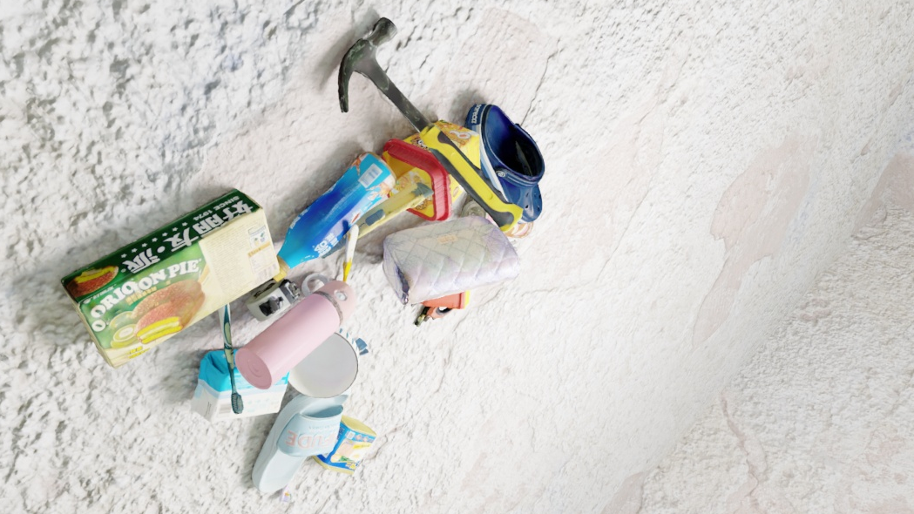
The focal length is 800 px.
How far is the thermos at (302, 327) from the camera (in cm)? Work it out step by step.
Edges: (242, 376), (353, 288)
Actual size parallel to the image plane ≈ 19.7 cm
Apparent size = sqrt((353 - 242)^2 + (376 - 288)^2) = 142 px
Depth = focal length * actual size / apparent size = 800 * 19.7 / 142 = 111.0 cm
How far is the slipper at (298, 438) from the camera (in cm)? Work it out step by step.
Edges: (316, 397), (270, 494)
Actual size parallel to the image plane ≈ 17.2 cm
Apparent size = sqrt((316 - 270)^2 + (494 - 397)^2) = 107 px
Depth = focal length * actual size / apparent size = 800 * 17.2 / 107 = 128.6 cm
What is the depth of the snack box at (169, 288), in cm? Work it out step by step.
Edges: (84, 325), (267, 225)
Actual size parallel to the image plane ≈ 25.5 cm
Apparent size = sqrt((267 - 84)^2 + (325 - 225)^2) = 209 px
Depth = focal length * actual size / apparent size = 800 * 25.5 / 209 = 97.6 cm
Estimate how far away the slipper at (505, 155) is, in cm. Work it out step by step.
Edges: (468, 110), (541, 213)
Actual size parallel to the image plane ≈ 20.2 cm
Apparent size = sqrt((541 - 468)^2 + (213 - 110)^2) = 126 px
Depth = focal length * actual size / apparent size = 800 * 20.2 / 126 = 128.3 cm
